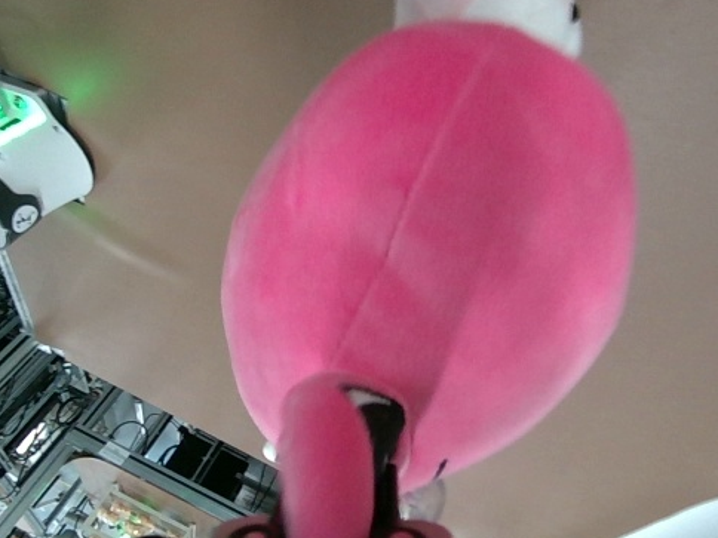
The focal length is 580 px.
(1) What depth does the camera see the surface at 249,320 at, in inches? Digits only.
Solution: 6.7
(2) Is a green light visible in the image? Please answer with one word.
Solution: Yes
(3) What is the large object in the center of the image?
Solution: It is a pink plush toy.
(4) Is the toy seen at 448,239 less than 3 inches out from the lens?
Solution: No
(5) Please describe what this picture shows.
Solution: The picture shows a pink plush toy close to the camera above a plain tan surface, with a white device glowing green at the left edge and metal framing with cables at the lower left.
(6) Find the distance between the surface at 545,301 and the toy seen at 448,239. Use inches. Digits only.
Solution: 1.4
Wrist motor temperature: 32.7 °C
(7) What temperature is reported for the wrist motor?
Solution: 32.7 °C
